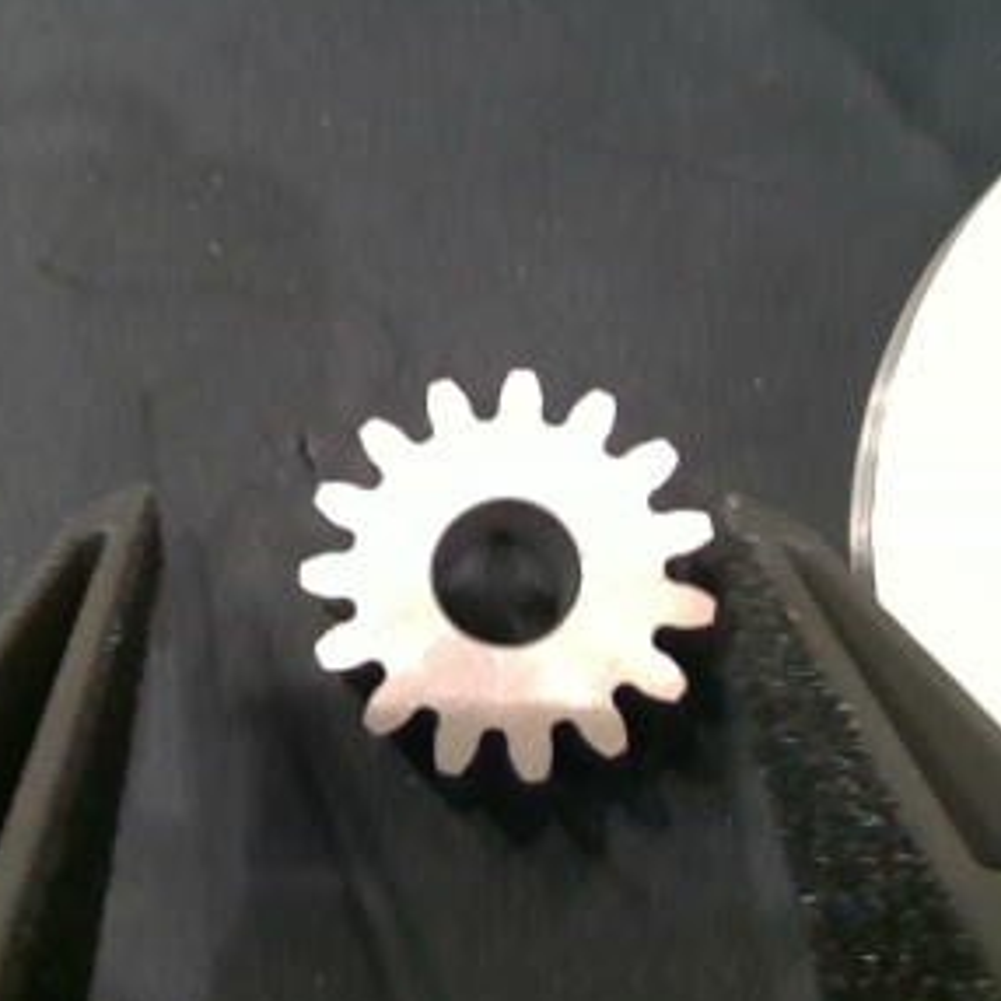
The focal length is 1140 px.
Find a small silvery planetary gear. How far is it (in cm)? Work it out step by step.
Position in the image: (505, 491)
Edges: (302, 577), (666, 577)
Size in the image = 666 − 302 = 364 px
Actual size ≈ 3.6 cm
Depth = focal length × actual size / size in the image = 1140 × 3.6 / 364 = 11.3 cm
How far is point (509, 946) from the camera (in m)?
0.14
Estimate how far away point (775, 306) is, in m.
0.14
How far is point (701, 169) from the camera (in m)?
0.15
